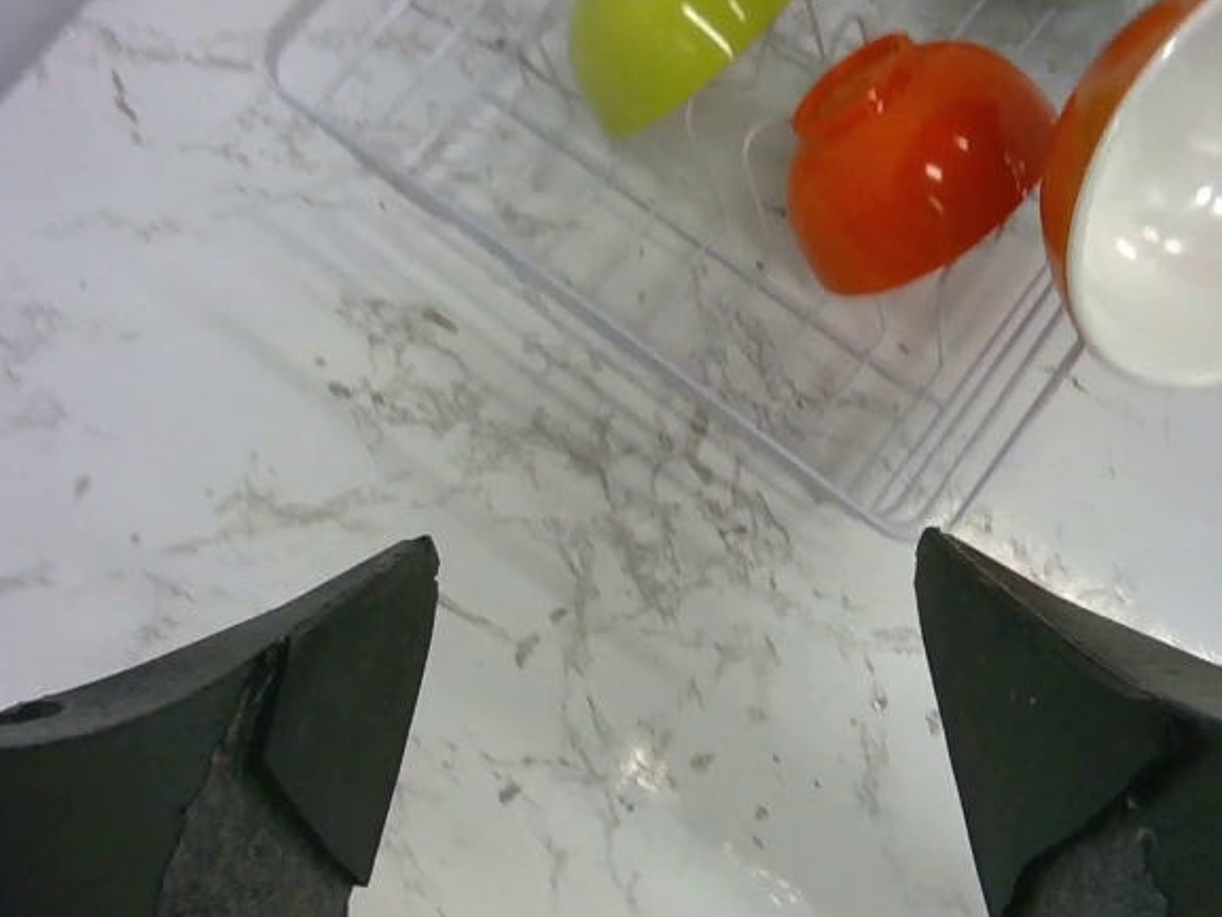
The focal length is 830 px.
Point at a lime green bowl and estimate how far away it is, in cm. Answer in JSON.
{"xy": [668, 11], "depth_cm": 31.4}
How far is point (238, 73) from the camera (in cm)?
43.1
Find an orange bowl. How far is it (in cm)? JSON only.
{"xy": [922, 138], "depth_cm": 29.3}
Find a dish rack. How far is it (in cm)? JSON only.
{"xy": [424, 49], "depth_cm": 43.1}
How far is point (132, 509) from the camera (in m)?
0.389
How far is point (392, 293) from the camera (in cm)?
40.7
